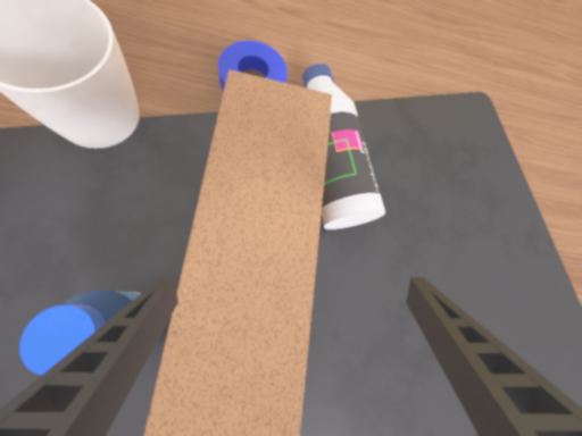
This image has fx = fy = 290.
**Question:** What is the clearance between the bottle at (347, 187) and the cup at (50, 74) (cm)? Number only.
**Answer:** 14.8

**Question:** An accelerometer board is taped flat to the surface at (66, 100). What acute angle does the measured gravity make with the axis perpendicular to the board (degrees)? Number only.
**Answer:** 88

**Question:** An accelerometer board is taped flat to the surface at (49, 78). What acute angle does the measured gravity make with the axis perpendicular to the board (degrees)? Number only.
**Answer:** 82

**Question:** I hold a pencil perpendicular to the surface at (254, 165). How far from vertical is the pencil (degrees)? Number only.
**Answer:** 0

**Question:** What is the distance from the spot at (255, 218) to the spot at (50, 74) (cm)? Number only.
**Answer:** 24.3

